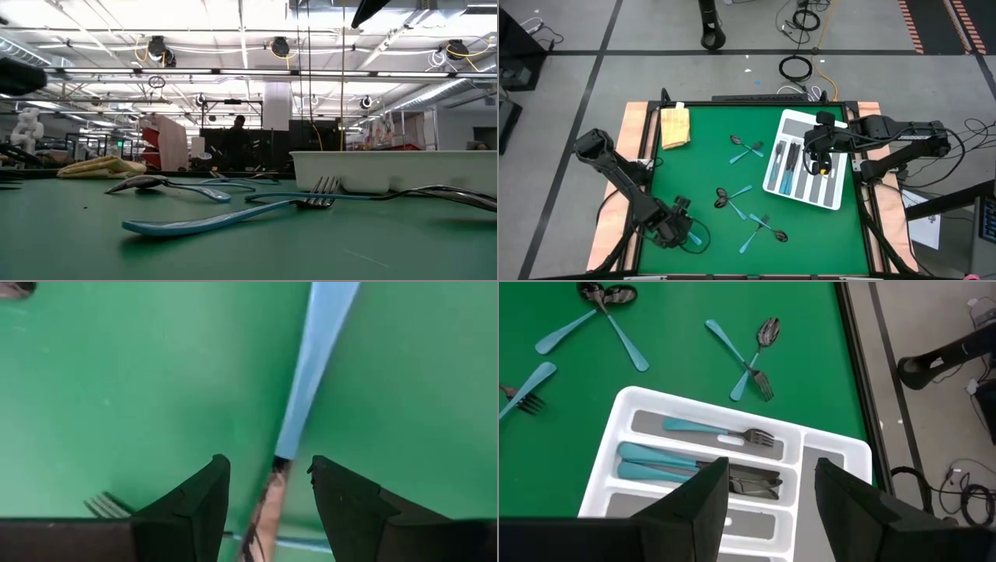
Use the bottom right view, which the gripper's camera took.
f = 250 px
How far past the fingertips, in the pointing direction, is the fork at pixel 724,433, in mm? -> 251
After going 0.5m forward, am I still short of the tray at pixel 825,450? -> no
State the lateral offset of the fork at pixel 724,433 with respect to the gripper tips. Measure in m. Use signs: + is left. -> +0.047
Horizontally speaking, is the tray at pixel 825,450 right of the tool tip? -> yes
